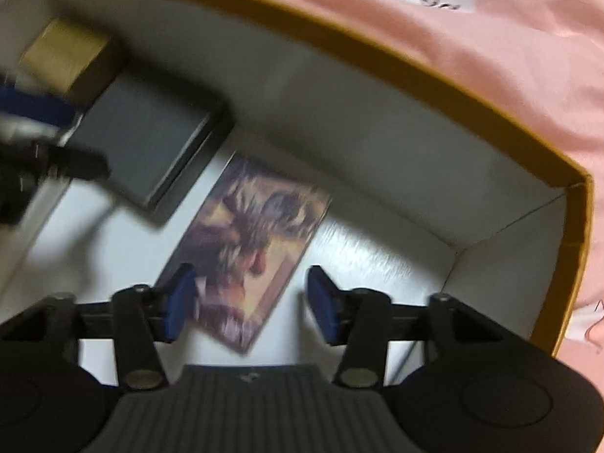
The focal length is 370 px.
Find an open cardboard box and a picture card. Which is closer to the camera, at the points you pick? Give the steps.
Open cardboard box: pixel (503, 129), depth: about 9.6 cm
Picture card: pixel (258, 242), depth: about 17.8 cm
Comparison: 9.6 < 17.8
Closer: open cardboard box
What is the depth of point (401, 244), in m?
0.191
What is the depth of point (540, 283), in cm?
9.1
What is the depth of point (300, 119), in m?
0.174
